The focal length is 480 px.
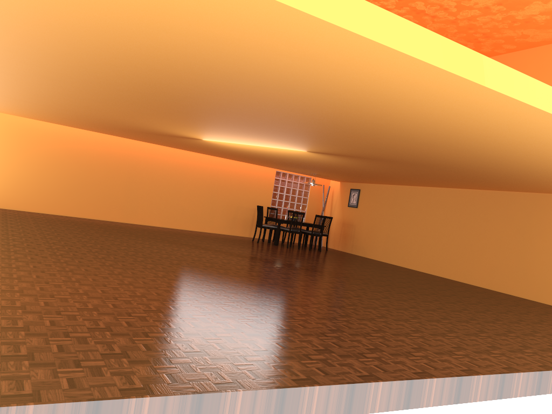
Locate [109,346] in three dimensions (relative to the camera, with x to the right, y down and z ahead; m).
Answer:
(-0.85, 0.71, 2.43)

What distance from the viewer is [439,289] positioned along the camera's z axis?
705cm

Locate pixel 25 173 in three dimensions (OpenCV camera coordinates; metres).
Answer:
(-4.75, -0.63, 9.08)

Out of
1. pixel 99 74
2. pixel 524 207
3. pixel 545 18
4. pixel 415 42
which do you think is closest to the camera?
pixel 415 42

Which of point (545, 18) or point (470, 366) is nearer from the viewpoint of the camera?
point (470, 366)

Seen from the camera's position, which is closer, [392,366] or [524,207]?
[392,366]

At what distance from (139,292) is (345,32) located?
2539 mm

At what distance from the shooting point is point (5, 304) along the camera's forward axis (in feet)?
9.41

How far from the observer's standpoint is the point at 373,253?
10828 millimetres

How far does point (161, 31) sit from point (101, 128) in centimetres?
613

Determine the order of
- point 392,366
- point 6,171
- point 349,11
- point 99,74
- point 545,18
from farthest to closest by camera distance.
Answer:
point 6,171 > point 545,18 > point 99,74 > point 392,366 > point 349,11

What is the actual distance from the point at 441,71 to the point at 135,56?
203 centimetres

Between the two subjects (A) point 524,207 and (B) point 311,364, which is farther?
(A) point 524,207

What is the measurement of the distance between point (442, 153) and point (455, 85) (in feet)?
8.69

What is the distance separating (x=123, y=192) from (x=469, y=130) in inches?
304

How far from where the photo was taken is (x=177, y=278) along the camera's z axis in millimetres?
4598

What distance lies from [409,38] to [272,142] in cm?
430

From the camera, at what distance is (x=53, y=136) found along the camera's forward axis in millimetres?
9256

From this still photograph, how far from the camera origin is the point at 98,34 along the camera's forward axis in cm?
295

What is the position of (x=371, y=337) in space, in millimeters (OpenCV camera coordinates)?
(694, 953, 3486)

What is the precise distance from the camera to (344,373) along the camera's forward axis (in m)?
2.59

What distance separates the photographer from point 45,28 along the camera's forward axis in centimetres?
300

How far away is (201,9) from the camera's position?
230 centimetres
